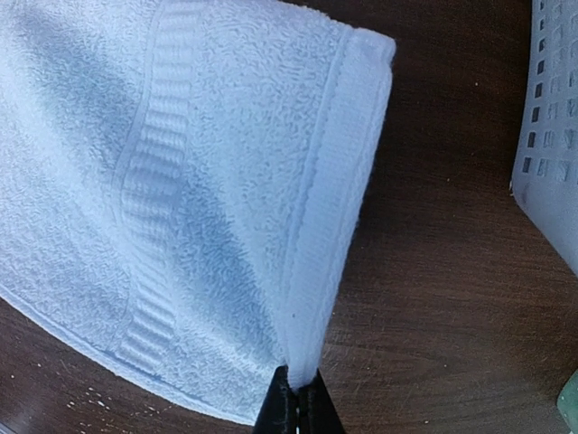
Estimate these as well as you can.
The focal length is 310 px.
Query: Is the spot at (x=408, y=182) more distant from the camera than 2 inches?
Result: yes
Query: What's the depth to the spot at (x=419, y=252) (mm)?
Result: Somewhere near 130 millimeters.
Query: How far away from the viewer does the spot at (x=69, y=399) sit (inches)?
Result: I'd estimate 6.7 inches.
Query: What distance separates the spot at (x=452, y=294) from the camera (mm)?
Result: 136 millimeters.
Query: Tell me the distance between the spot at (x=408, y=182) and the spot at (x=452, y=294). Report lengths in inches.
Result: Around 2.5 inches.
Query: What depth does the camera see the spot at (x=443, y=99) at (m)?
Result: The camera is 0.113 meters from the spot at (x=443, y=99).
